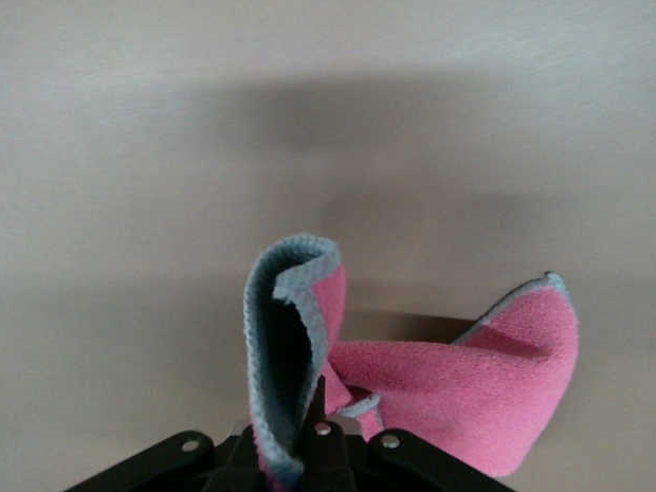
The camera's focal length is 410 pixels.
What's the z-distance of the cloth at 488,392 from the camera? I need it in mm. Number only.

180

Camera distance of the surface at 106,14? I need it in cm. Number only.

19.4

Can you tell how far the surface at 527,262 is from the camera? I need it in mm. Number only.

185

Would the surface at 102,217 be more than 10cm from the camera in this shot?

Yes.

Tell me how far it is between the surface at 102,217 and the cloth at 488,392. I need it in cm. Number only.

22.4

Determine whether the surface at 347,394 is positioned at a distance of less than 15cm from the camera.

No.

